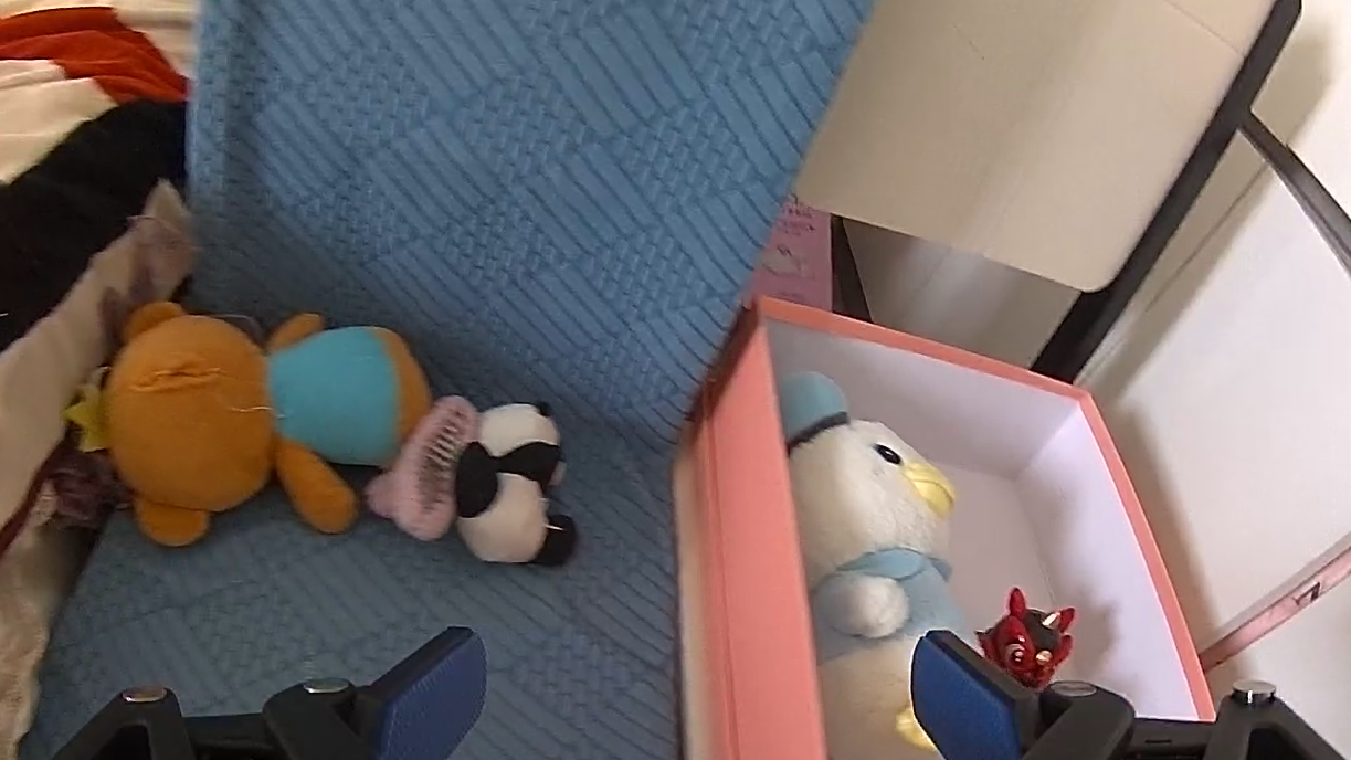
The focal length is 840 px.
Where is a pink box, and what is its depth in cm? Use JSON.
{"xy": [749, 528], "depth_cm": 49.8}
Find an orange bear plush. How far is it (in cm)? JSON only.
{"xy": [250, 419], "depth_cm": 43.3}
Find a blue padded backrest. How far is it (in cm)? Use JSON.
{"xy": [524, 87], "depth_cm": 42.0}
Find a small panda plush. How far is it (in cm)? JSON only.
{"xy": [514, 495], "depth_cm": 48.5}
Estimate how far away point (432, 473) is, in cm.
47.6
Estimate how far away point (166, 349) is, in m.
0.402
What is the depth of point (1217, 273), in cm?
66.2
